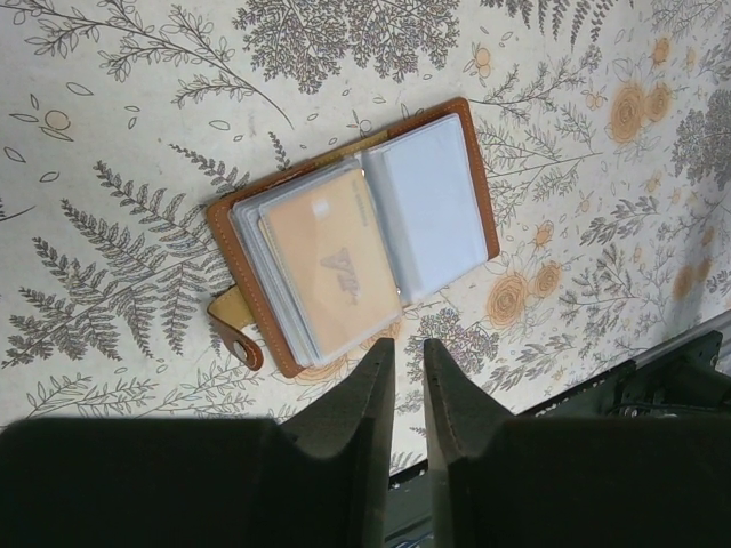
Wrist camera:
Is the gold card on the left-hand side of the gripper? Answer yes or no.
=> yes
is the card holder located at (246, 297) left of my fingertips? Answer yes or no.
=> yes
